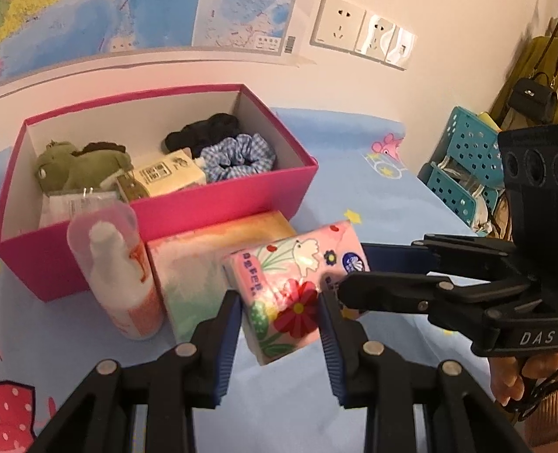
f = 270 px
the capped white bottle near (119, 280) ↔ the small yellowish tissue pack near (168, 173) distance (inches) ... 4.8
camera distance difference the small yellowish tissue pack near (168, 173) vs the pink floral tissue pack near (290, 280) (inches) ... 4.0
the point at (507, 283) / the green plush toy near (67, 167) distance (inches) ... 14.1
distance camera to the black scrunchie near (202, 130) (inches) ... 12.4
